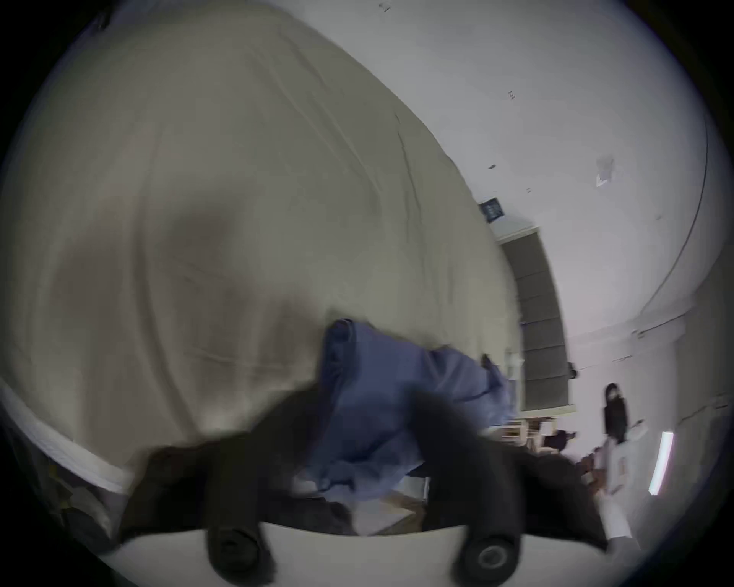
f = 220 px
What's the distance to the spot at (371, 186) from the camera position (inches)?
10.4 in
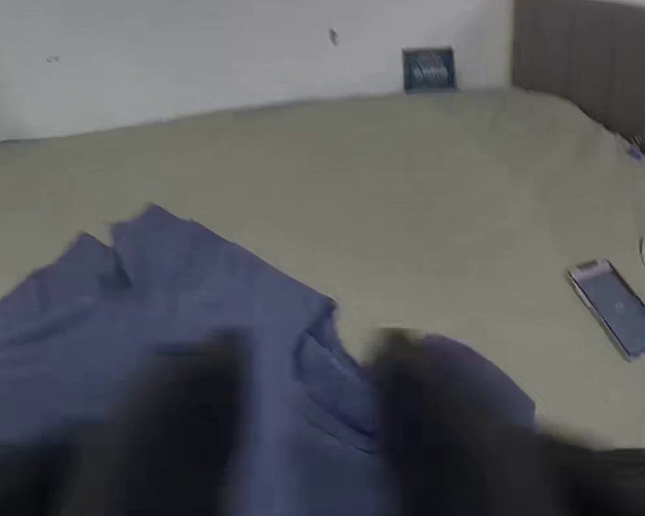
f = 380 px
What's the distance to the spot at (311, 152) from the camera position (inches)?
29.0 in
